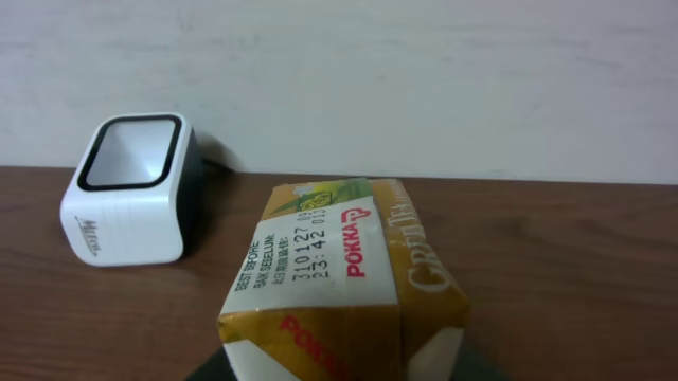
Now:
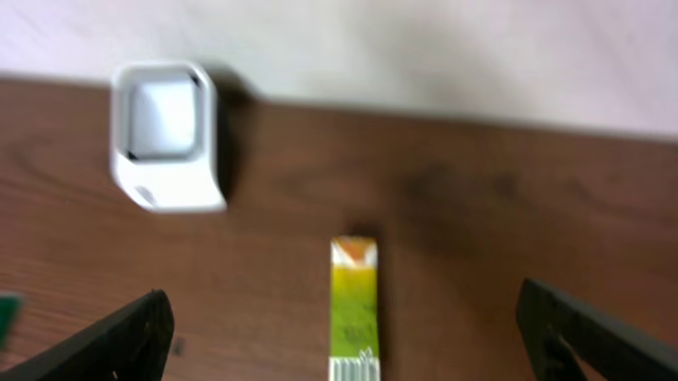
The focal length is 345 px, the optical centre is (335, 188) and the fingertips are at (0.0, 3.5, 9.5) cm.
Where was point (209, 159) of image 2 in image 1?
[172, 186]
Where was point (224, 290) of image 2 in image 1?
[158, 352]
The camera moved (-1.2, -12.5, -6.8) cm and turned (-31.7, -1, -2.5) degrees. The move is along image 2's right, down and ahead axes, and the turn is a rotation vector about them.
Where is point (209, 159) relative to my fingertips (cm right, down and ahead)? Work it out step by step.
Same point in image 1: (172, 186)
Lens distortion: small
Without the rotation = (172, 186) rotated by (31.7, 1, 2.5) degrees = (155, -36)
Shift in y = -36 - 159 = -195 px
Pixels from centre = -36 - 188 = -224 px
Depth = (focal length * move down - pixels from centre * move ahead) / shift = (345 * (-12.5) - (-224) * (-6.8)) / (-195) = (-4312.5 - 1523.2) / (-195) = -5835.7 / (-195) = 29.9 cm
Right of the camera = (x - centre x) * depth / focal length = (209 - 335) * 29.9 / 345 = -10.9 cm
Down from the camera = (y - centre y) * depth / focal length = (159 - 188) * 29.9 / 345 = -2.5 cm
From the fingertips = (right, down, depth) - fingertips = (-10.9, -2.5, 29.9) - (0.0, 3.5, 9.5) = (-10.9, -6.0, 20.4) cm
Is that point where the fingertips would close? no
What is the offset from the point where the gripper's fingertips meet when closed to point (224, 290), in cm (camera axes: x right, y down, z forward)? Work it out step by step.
Same point in image 1: (158, 352)
Lens distortion: small
Without the rotation = (158, 352) rotated by (31.7, 1, 2.5) degrees = (178, 143)
Shift in y = 143 - 290 = -147 px
Pixels from centre = 143 - 188 = -45 px
Depth = (focal length * move down - pixels from centre * move ahead) / shift = (345 * (-12.5) - (-45) * (-6.8)) / (-147) = (-4312.5 - 306) / (-147) = -4618.5 / (-147) = 31.4 cm
Right of the camera = (x - centre x) * depth / focal length = (224 - 335) * 31.4 / 345 = -10.1 cm
Down from the camera = (y - centre y) * depth / focal length = (290 - 188) * 31.4 / 345 = 9.3 cm
From the fingertips = (right, down, depth) - fingertips = (-10.1, 9.3, 31.4) - (0.0, 3.5, 9.5) = (-10.1, 5.8, 21.9) cm
Is that point where the fingertips would close? no
